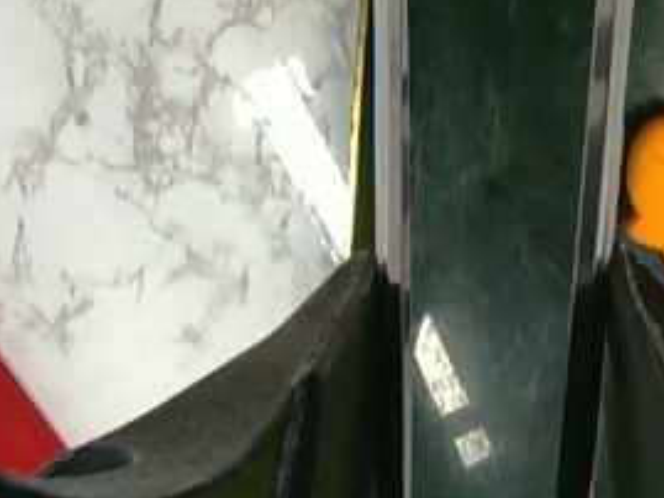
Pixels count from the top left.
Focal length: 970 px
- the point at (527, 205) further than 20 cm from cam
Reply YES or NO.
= YES
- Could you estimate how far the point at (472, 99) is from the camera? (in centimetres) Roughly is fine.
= 34
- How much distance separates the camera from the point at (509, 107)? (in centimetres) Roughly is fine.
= 34
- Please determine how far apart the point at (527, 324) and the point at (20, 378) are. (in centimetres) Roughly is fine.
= 19
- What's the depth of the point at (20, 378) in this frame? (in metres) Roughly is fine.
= 0.40
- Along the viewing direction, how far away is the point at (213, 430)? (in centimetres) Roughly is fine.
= 9
